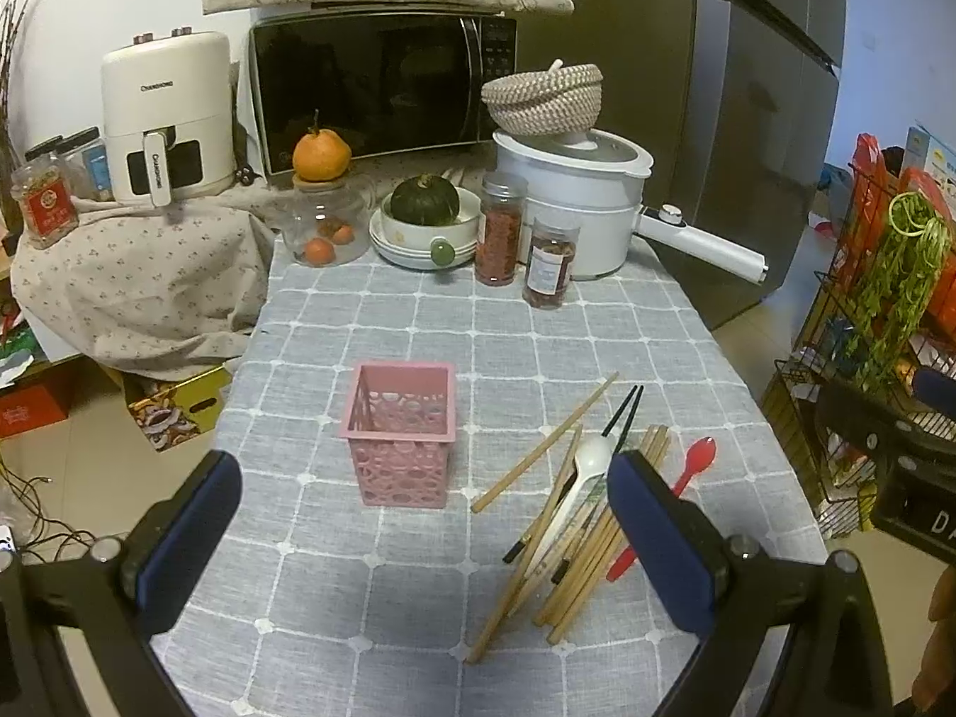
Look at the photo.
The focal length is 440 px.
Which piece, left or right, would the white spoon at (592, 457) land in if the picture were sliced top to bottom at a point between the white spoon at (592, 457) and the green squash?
Right

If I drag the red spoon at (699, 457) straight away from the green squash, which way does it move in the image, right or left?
Right

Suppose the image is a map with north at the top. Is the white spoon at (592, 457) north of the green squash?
No

